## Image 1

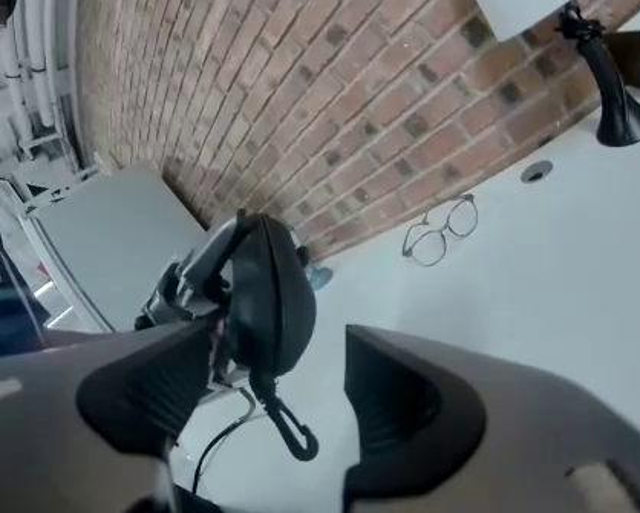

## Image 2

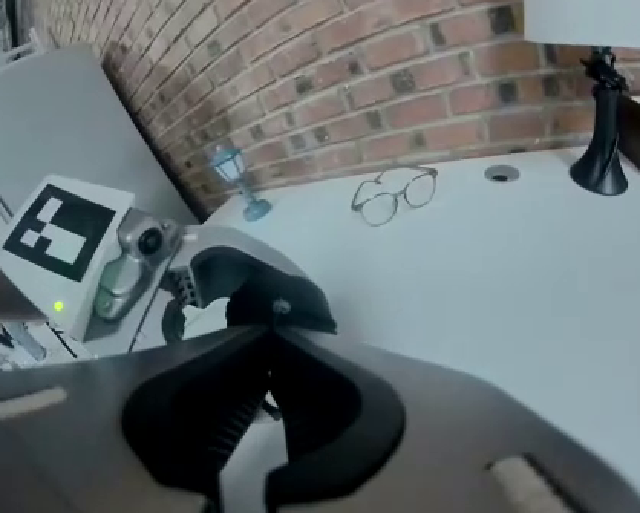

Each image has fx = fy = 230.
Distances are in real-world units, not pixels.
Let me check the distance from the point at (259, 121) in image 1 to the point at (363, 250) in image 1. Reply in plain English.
About 43 centimetres, straight-line.
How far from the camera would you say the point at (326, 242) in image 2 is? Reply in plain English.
Roughly 38 centimetres.
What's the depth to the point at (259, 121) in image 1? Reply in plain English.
I'd estimate 52 centimetres.
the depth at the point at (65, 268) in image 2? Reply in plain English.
Maybe 8 centimetres.
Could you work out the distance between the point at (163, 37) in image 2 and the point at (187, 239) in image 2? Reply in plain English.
Around 67 centimetres, point to point.
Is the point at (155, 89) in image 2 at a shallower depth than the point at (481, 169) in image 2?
No.
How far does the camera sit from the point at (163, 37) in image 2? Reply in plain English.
Around 35 centimetres.
